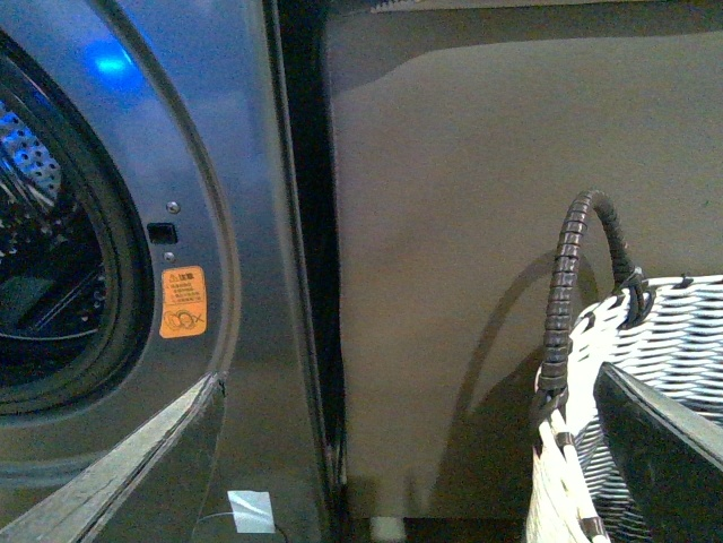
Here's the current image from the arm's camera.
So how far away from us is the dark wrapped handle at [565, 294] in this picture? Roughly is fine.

around 0.20 metres

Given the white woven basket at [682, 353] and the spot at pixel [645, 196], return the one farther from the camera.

the white woven basket at [682, 353]

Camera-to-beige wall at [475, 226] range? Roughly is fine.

around 0.31 metres

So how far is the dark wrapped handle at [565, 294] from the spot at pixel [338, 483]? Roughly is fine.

around 0.35 metres

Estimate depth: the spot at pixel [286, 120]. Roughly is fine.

around 0.27 metres

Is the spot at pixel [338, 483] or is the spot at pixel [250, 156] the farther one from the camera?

the spot at pixel [338, 483]

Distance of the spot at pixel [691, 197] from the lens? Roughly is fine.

around 0.29 metres

